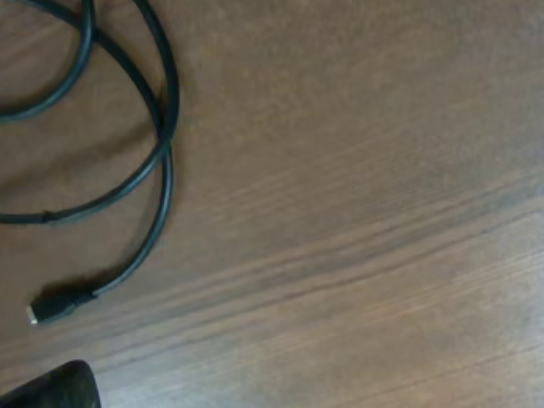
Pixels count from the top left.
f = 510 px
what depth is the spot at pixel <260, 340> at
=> 29.4 centimeters
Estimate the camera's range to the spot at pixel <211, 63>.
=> 25.8 centimeters
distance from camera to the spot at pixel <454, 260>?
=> 25.7 centimeters
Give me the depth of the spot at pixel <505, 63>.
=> 22.7 centimeters
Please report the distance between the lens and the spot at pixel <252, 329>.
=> 29.3 centimeters
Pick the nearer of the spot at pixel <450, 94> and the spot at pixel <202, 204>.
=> the spot at pixel <450, 94>
